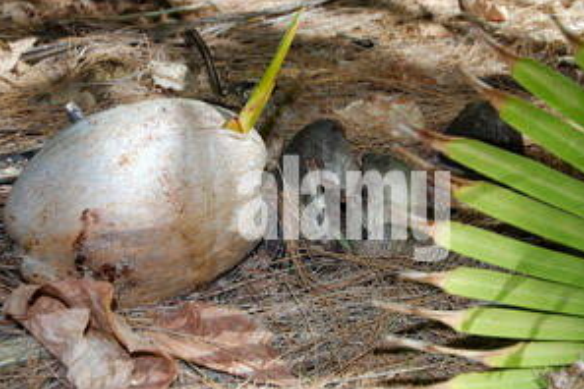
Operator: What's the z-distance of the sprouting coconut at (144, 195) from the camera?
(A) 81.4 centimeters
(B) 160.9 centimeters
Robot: A
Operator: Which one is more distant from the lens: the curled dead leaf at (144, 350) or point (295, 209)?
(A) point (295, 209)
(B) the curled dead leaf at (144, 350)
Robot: A
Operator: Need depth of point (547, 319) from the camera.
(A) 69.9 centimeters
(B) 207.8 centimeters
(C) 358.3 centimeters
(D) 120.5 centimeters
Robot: A
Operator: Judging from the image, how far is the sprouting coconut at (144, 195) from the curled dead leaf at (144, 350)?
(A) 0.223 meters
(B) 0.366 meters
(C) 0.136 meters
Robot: C
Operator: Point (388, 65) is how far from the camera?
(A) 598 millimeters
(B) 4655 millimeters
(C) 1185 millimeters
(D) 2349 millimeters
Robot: C
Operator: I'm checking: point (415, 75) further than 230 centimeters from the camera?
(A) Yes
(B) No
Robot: B
